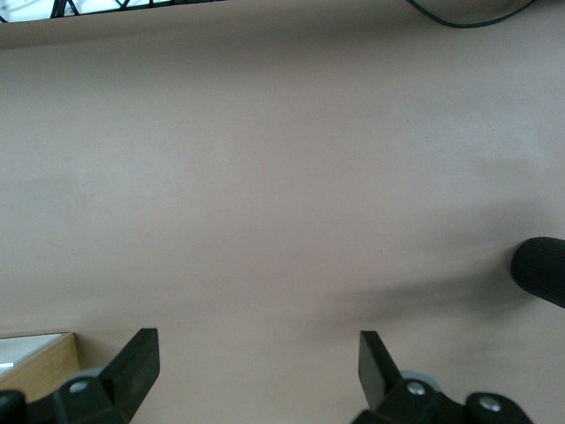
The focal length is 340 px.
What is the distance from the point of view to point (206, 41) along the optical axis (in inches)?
21.63

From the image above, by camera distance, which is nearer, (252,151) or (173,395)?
(252,151)

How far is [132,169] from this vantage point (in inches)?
22.44

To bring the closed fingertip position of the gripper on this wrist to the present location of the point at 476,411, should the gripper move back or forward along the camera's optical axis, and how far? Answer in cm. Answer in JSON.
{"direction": "back", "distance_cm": 7.0}

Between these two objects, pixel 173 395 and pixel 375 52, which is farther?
pixel 173 395

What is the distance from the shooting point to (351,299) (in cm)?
57.6

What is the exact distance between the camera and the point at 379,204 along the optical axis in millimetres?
561

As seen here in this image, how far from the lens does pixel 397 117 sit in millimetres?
549

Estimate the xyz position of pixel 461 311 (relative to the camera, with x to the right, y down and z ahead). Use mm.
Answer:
(298, 165, 571)

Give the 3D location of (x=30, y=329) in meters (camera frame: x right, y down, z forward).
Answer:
(-0.450, 0.204, 0.599)

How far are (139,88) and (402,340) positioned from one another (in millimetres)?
610

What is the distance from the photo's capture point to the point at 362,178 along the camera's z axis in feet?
1.83

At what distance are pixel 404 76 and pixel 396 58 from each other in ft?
0.10

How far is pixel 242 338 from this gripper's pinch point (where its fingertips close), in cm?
45.6

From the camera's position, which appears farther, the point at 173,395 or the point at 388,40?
the point at 173,395

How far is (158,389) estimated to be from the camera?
600mm

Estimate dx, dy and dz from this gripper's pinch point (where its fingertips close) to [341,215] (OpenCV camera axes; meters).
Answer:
(0.104, -0.057, 0.401)

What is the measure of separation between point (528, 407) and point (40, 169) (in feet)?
3.05

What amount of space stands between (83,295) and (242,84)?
0.45 m

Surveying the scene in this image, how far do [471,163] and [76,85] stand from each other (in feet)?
2.18

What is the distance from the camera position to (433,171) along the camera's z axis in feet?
1.82

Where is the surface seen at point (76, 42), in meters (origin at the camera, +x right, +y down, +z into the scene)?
(-0.343, -0.281, 0.557)

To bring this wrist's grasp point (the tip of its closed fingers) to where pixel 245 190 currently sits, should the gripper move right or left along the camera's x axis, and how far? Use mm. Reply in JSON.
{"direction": "left", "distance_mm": 53}

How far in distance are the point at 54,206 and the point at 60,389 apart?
57.5 centimetres

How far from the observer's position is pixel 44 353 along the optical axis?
1.750 feet
